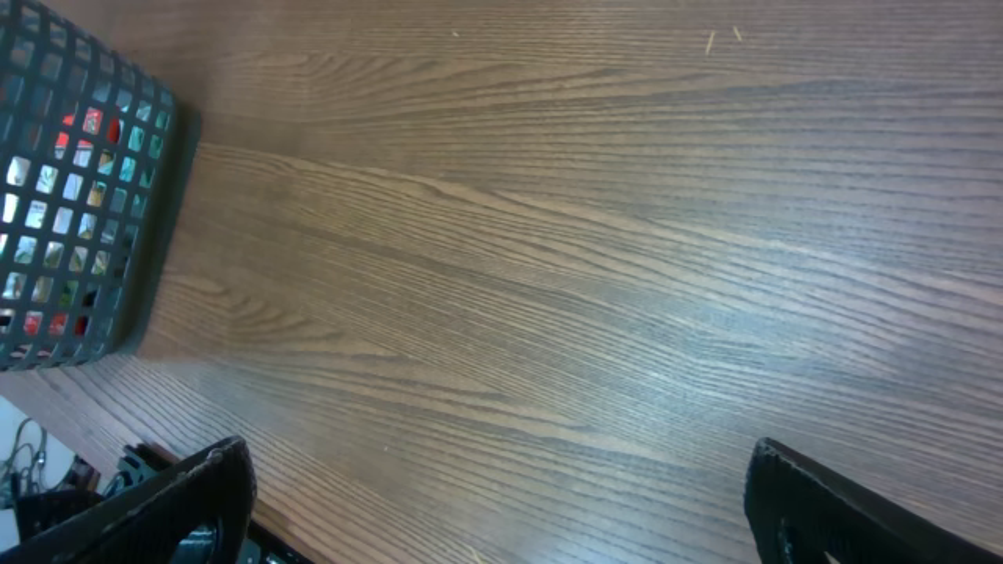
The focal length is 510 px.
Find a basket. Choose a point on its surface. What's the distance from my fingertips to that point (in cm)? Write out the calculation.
Where the fingertips would meet: pixel (495, 465), depth ≈ 9.5 cm
Basket: pixel (99, 132), depth ≈ 53.7 cm
Forward = object depth - fingertip depth = 53.7 - 9.5 = 44.2 cm
Right of the fingertips ≈ -42.4 cm
Down from the fingertips ≈ -19.2 cm
Distance = √(forward² + right² + down²) = √(44.2² + (-42.4)² + (-19.2)²) = 64.2 cm
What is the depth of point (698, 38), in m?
0.395
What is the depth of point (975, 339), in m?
0.292
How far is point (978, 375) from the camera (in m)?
0.289
